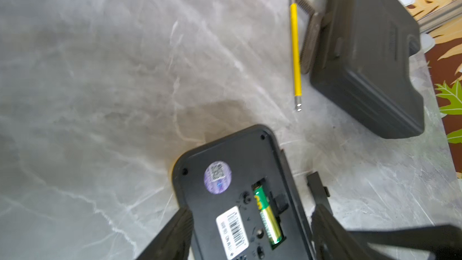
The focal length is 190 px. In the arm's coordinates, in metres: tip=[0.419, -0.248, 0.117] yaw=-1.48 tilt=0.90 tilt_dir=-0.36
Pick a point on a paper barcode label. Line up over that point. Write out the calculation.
Paper barcode label: pixel (229, 222)
Spot straight below the gripper: (212, 201)
Gap right in the image ≈ 0.015 m
Gap up in the image ≈ -0.015 m
Image right, in the arm's axes = (cos(yaw), sin(yaw)) = (cos(-1.48), sin(-1.48)) = (0.091, -0.996)
Image up, in the arm's axes = (-sin(yaw), cos(yaw)) = (0.996, 0.091)
Move = gap right * image right + gap up * image up = 0.015 * (0.091, -0.996) + (-0.015) * (0.996, 0.091) = (-0.014, -0.016) m
Goal = tip + move = (0.419, -0.248) + (-0.014, -0.016) = (0.405, -0.264) m
Distance to move = sqrt((-0.014)^2 + (-0.016)^2) = 0.021 m
Lined up before moving (within 0.02 m)? 0.021 >= 0.02, so no
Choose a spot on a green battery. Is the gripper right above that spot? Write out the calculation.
Green battery: pixel (270, 222)
Spot straight below the gripper: (212, 201)
Gap right in the image ≈ 0.054 m
Gap up in the image ≈ -0.019 m
Image right, in the arm's axes = (cos(yaw), sin(yaw)) = (cos(-1.48), sin(-1.48)) = (0.091, -0.996)
Image up, in the arm's axes = (-sin(yaw), cos(yaw)) = (0.996, 0.091)
Move = gap right * image right + gap up * image up = 0.054 * (0.091, -0.996) + (-0.019) * (0.996, 0.091) = (-0.014, -0.056) m
Goal = tip + move = (0.419, -0.248) + (-0.014, -0.056) = (0.405, -0.304) m
Distance to move = sqrt((-0.014)^2 + (-0.056)^2) = 0.058 m
Lined up (within 0.02 m)? 0.058 >= 0.02, so no
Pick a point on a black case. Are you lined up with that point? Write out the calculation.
Black case: pixel (369, 41)
Spot straight below the gripper: (212, 201)
Gap right in the image ≈ 0.201 m
Gap up in the image ≈ 0.186 m
Image right, in the arm's axes = (cos(yaw), sin(yaw)) = (cos(-1.48), sin(-1.48)) = (0.091, -0.996)
Image up, in the arm's axes = (-sin(yaw), cos(yaw)) = (0.996, 0.091)
Move = gap right * image right + gap up * image up = 0.201 * (0.091, -0.996) + 0.186 * (0.996, 0.091) = (0.204, -0.183) m
Goal = tip + move = (0.419, -0.248) + (0.204, -0.183) = (0.623, -0.431) m
Distance to move = sqrt(0.204^2 + (-0.183)^2) = 0.274 m
Lined up (within 0.02 m)? 0.274 >= 0.02, so no
